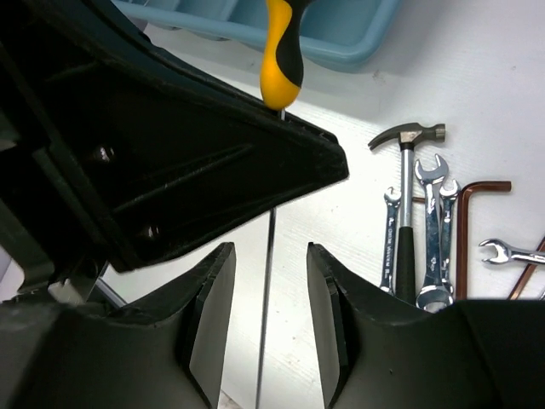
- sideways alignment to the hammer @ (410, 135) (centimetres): right 15.2
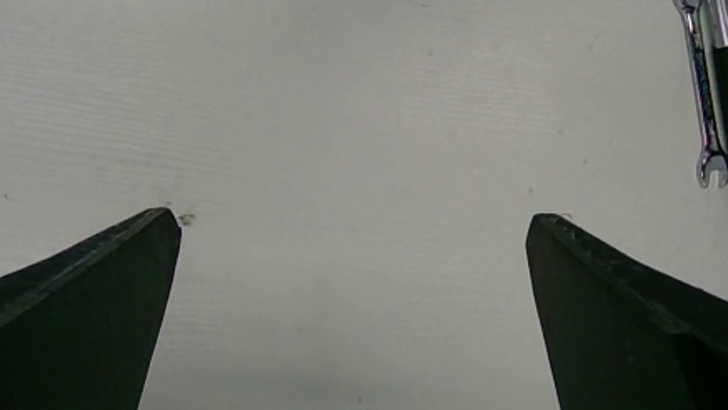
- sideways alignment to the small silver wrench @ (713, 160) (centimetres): right 21.9
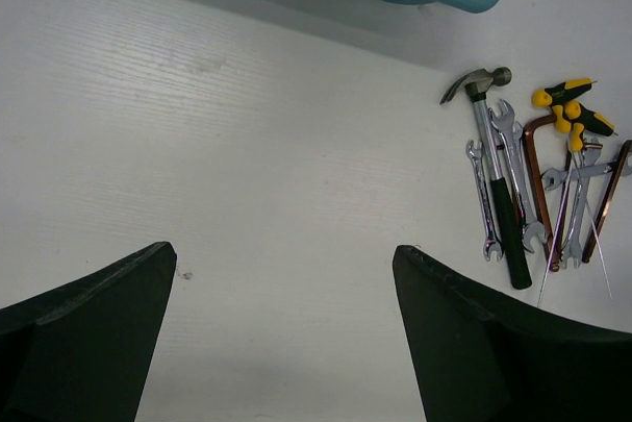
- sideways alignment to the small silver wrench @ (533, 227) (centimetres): right 26.5
